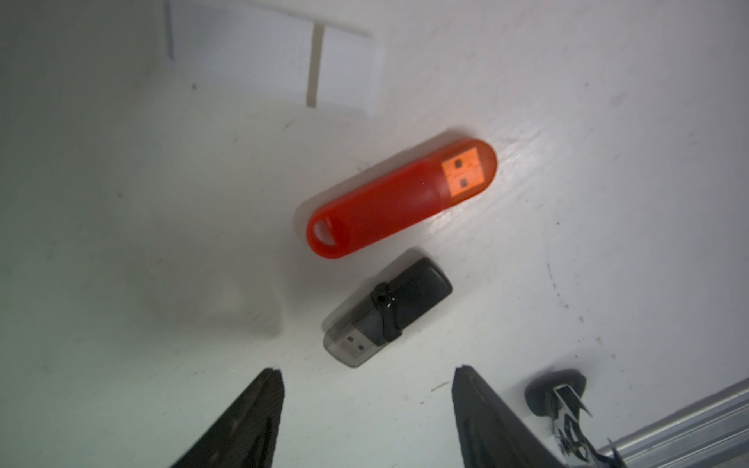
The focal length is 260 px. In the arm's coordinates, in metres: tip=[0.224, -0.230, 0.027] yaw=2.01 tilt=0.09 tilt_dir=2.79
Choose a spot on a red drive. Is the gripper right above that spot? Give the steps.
Red drive: at (438, 181)
Spot straight below the gripper: (370, 350)
Gap right in the image ≈ 0.021 m
Gap up in the image ≈ 0.065 m
Image right, in the arm's axes = (cos(yaw), sin(yaw)) = (cos(2.01), sin(2.01)) = (-0.425, 0.905)
Image up, in the arm's axes = (-sin(yaw), cos(yaw)) = (-0.905, -0.425)
Move = gap right * image right + gap up * image up = 0.021 * (-0.425, 0.905) + 0.065 * (-0.905, -0.425) = (-0.068, -0.009) m
New position = tip + move = (0.224, -0.230) + (-0.068, -0.009) = (0.156, -0.239) m
Distance to move = sqrt((-0.068)^2 + (-0.009)^2) = 0.069 m
Lined up (within 0.02 m)? 0.069 >= 0.02, so no
